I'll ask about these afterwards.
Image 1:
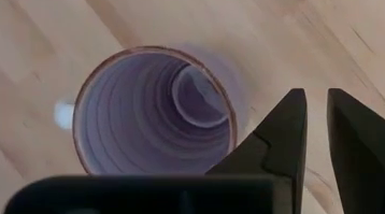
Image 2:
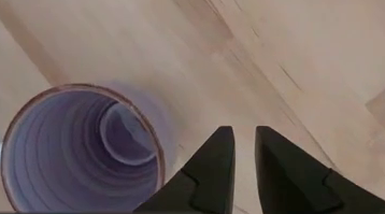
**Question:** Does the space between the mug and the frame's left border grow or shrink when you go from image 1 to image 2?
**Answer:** shrink

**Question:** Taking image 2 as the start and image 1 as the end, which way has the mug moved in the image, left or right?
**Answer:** right

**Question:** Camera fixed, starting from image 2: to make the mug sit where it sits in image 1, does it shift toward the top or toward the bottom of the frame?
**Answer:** toward the top

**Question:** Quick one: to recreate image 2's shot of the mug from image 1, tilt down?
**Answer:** no

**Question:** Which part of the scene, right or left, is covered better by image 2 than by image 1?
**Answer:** right

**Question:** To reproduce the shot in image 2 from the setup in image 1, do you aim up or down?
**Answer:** up

